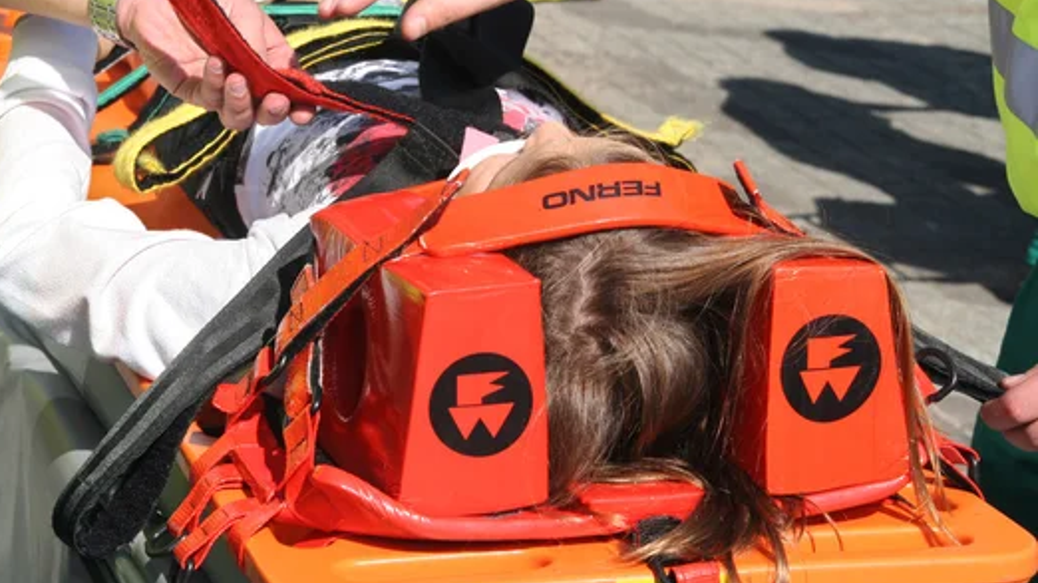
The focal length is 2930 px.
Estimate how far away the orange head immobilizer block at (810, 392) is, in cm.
146.5
